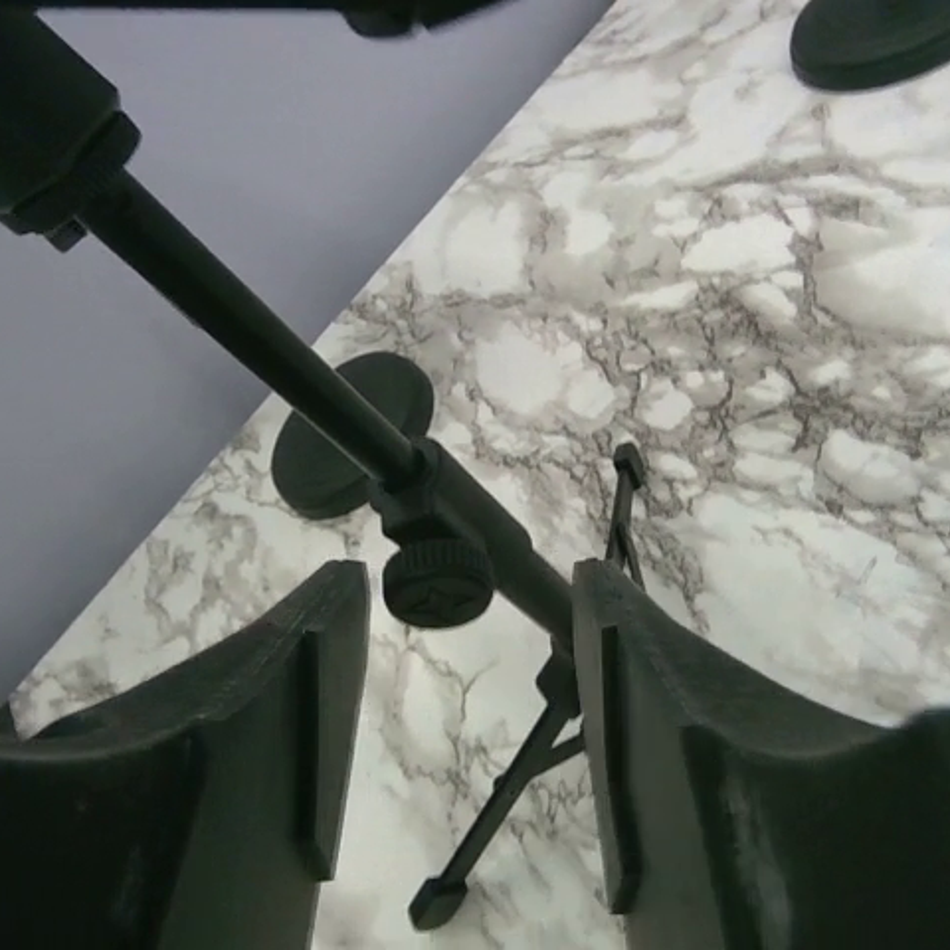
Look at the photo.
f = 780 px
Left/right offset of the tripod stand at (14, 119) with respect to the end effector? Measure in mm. Left 55mm.
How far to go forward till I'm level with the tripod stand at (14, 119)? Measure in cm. About 1.6cm.
